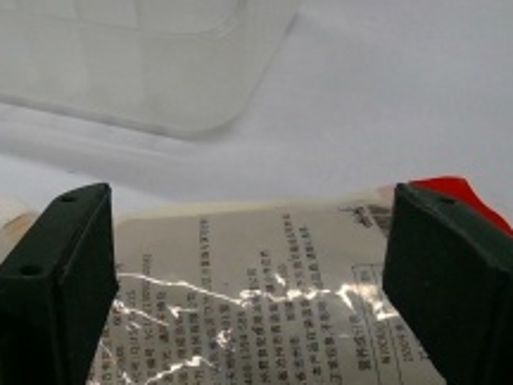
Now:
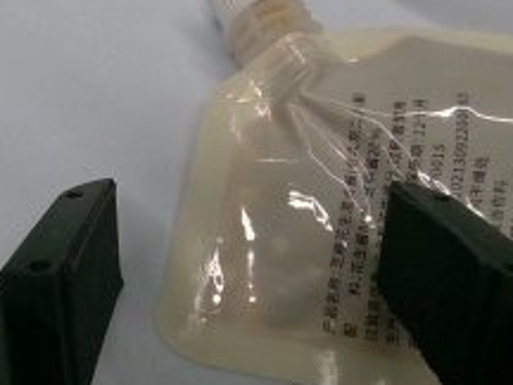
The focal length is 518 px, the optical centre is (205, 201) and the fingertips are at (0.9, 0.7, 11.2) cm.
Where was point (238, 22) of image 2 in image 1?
out of view
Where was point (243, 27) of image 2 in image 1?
[2, 245]
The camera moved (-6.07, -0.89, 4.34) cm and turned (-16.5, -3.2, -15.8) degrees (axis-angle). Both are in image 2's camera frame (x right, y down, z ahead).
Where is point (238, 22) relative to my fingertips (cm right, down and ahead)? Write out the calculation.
In image 1: out of view, so can't triangulate
Estimated depth ≈ 12.9 cm
Right of the camera = (x - centre x) * depth / focal length = (238 - 205) * 12.9 / 518 = 0.8 cm
Down from the camera = (y - centre y) * depth / focal length = (22 - 201) * 12.9 / 518 = -4.5 cm
Offset = (right, down, depth) - fingertips = (0.8, -4.5, 12.9) - (0.9, 0.7, 11.2) = (-0.1, -5.2, 1.7) cm
Would closing now pinch that exact spot? no
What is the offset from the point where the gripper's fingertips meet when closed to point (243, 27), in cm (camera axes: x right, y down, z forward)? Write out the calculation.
In image 1: (2, 245)
Lens distortion: small
With the camera's turn undone = (2, 245) rotated by (16.5, 3.2, 15.8) degrees = (45, 42)
Shift in x = 45 - 243 = -198 px
Pixels from centre = 45 - 205 = -160 px
Depth = (focal length * move right - pixels from centre * move ahead) / shift = (518 * (-6.07) - (-160) * 4.34) / (-198) = (-3144.26 - (-694.4)) / (-198) = -2449.86 / (-198) = 12.4 cm
Right of the camera = (x - centre x) * depth / focal length = (243 - 205) * 12.4 / 518 = 0.9 cm
Down from the camera = (y - centre y) * depth / focal length = (27 - 201) * 12.4 / 518 = -4.2 cm
Offset = (right, down, depth) - fingertips = (0.9, -4.2, 12.4) - (0.9, 0.7, 11.2) = (0.0, -4.9, 1.2) cm
Would closing now pinch that exact spot? no
